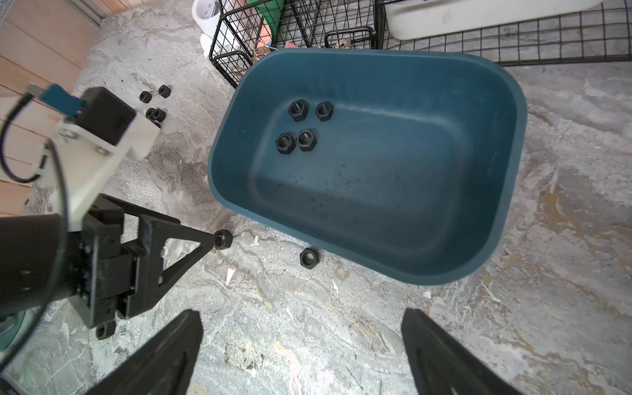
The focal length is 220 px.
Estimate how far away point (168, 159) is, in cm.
35.2
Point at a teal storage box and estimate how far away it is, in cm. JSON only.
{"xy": [444, 191], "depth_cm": 20.8}
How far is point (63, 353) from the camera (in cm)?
32.0
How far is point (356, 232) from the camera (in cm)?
22.3
